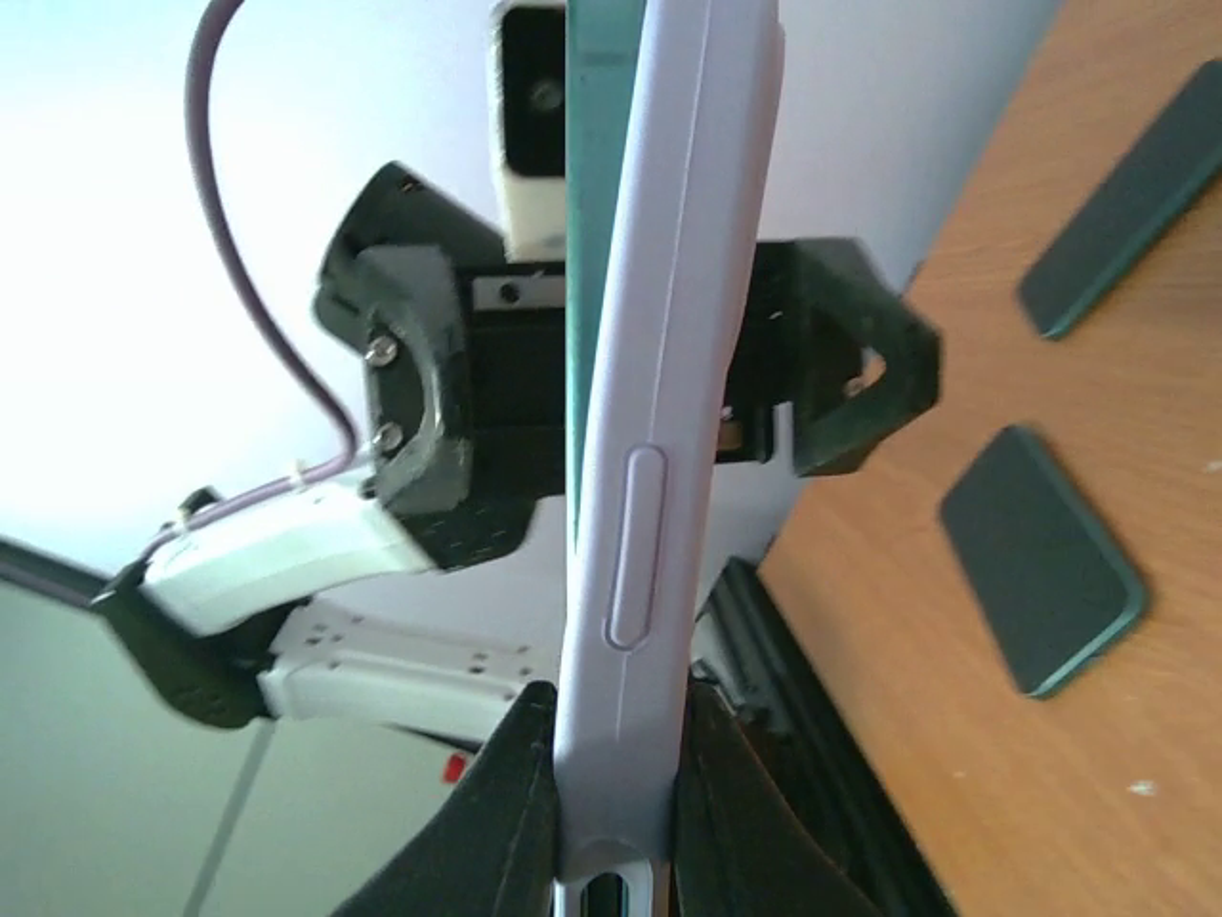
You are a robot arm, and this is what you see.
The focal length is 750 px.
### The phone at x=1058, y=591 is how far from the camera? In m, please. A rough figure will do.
about 0.33 m

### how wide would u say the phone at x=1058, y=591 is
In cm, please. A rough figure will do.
about 7 cm

